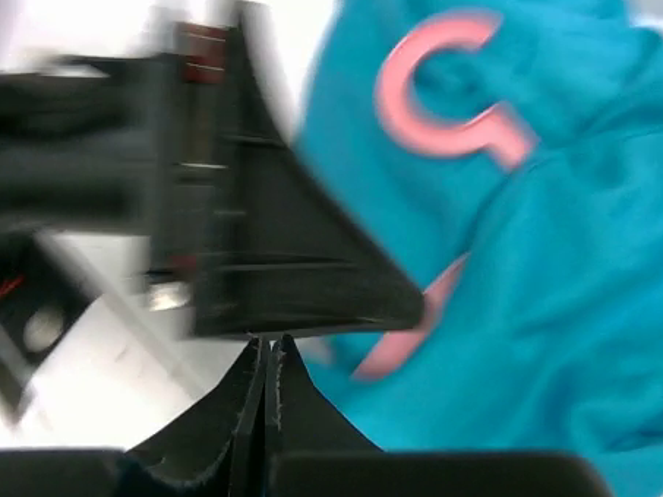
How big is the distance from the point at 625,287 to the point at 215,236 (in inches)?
8.08

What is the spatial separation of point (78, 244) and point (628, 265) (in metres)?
0.35

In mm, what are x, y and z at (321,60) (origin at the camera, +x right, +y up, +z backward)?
(-7, 123, -384)

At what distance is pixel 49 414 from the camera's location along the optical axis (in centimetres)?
37.4

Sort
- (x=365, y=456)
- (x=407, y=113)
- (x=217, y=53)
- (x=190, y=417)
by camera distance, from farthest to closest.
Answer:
(x=407, y=113), (x=217, y=53), (x=190, y=417), (x=365, y=456)

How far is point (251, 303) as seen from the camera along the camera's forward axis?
0.592ft

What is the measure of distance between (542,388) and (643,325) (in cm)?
5.4

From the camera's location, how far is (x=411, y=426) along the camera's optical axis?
0.968ft

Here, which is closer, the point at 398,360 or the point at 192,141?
the point at 192,141

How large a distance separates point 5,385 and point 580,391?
1.217 feet

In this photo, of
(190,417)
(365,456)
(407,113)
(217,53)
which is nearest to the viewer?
(365,456)

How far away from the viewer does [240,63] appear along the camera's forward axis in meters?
0.16

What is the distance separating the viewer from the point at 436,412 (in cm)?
29.3

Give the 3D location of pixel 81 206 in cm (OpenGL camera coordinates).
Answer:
(-7.7, 1.3, -17.4)

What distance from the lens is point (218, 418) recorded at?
0.294ft

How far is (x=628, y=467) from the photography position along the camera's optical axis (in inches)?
10.18

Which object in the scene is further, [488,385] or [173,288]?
[488,385]

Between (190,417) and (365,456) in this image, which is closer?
(365,456)

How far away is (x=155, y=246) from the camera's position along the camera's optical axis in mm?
162

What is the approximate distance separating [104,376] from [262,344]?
273mm

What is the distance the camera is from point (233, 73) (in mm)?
161

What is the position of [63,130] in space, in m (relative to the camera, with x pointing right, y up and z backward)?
(-0.081, 0.035, -0.170)
